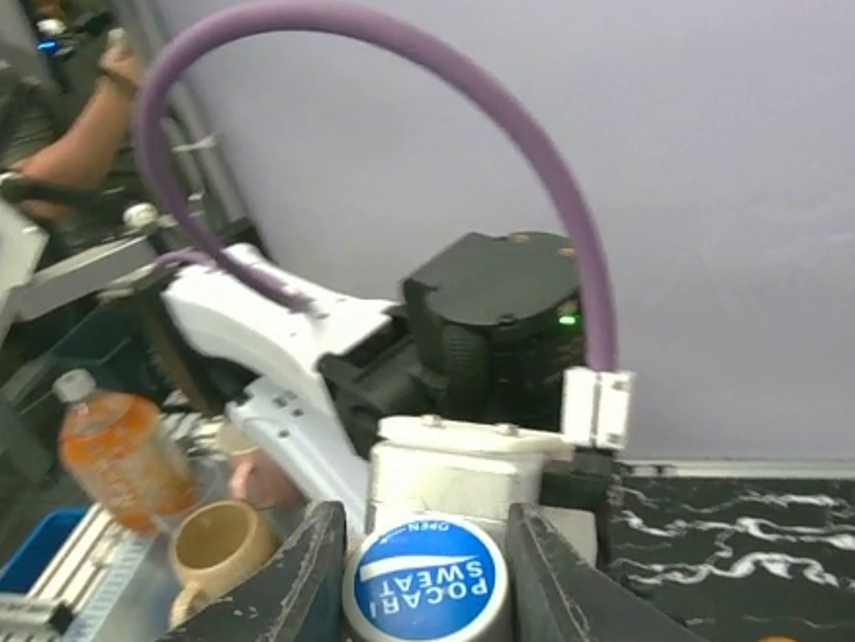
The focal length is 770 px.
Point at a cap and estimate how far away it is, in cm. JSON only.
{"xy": [425, 603], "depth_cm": 12.2}
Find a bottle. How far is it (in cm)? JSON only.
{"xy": [126, 462], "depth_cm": 80.0}
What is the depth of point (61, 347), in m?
2.36
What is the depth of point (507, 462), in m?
0.18
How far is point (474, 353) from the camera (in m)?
0.26
